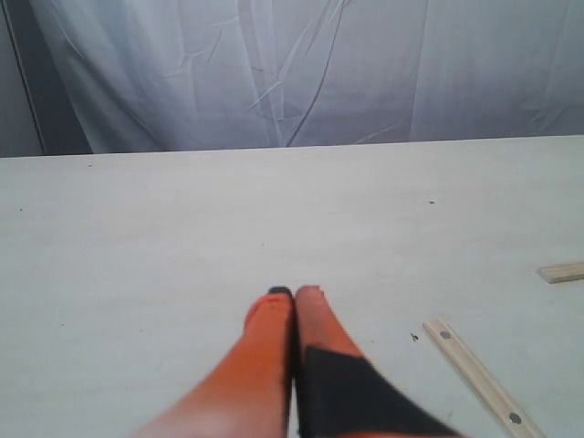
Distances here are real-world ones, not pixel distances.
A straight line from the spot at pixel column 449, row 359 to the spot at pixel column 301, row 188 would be 0.291 metres long.
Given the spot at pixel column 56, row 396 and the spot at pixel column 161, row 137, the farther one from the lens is the spot at pixel column 161, row 137.
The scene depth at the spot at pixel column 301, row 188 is 0.578 metres.
